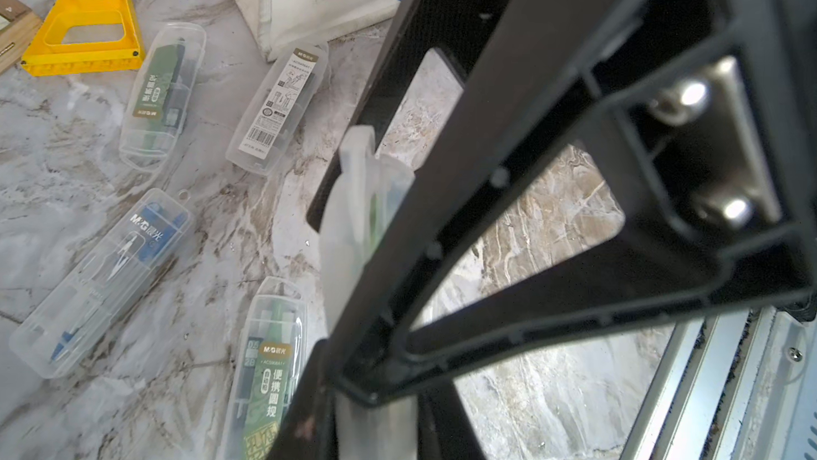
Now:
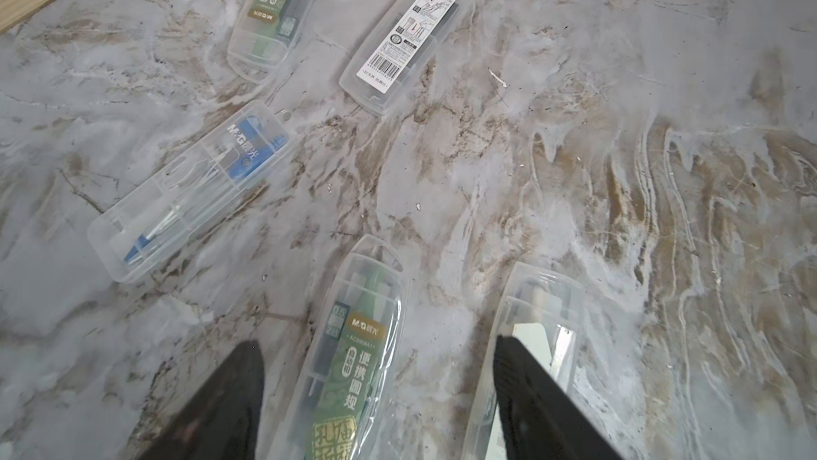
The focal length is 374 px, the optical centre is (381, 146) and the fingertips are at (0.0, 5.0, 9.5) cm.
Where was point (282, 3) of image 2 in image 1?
[163, 99]
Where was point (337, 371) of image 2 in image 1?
[257, 391]
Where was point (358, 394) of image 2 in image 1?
[277, 403]
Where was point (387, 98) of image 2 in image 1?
[267, 162]
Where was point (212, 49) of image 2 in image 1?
[103, 149]
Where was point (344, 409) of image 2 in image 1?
[266, 418]
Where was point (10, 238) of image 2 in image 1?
out of view
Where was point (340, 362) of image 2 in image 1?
[258, 383]
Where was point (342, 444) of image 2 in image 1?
[269, 445]
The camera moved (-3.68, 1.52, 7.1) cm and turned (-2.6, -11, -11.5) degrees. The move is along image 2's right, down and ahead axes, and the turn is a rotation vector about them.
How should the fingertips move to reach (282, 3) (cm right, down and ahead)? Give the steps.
Match in image 1: (163, 99)
Lens distortion: small, but non-square pixels can throw off triangulation
Estimated depth: about 27.4 cm
Right of the camera: about -7.2 cm
Down from the camera: about -9.8 cm
Offset = (right, down, depth) - fingertips = (-7.2, -9.8, 27.4) - (0.0, 5.0, 9.5) = (-7.2, -14.8, 17.9) cm
Would closing now pinch that exact spot? no
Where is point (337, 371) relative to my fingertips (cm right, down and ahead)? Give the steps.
Match in image 1: (257, 391)
Lens distortion: small, but non-square pixels can throw off triangulation
Estimated depth: about 19.3 cm
Right of the camera: about -2.3 cm
Down from the camera: about 10.8 cm
Offset = (right, down, depth) - fingertips = (-2.3, 10.8, 19.3) - (0.0, 5.0, 9.5) = (-2.3, 5.8, 9.8) cm
Would closing now pinch that exact spot? no
